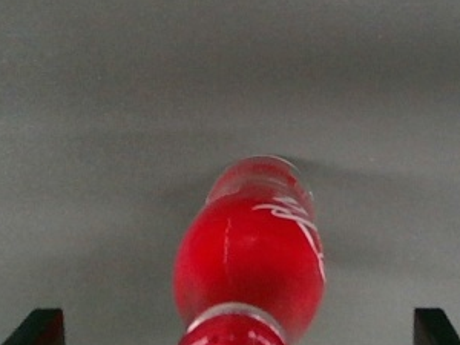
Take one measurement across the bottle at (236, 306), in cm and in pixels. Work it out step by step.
Actual size: about 4.1 cm
Edge pixels: (177, 303), (316, 310)
Size in pixels = sqrt((316 - 177)^2 + (310 - 303)^2) = 139 px
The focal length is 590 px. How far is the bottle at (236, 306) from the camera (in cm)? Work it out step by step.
Depth = focal length * actual size / size in pixels = 590 * 4.1 / 139 = 17.4 cm
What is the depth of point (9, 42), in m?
0.294
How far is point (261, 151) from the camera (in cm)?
29.7
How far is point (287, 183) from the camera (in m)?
0.244
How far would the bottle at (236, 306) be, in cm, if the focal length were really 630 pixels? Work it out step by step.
Depth = focal length * actual size / size in pixels = 630 * 4.1 / 139 = 18.6 cm
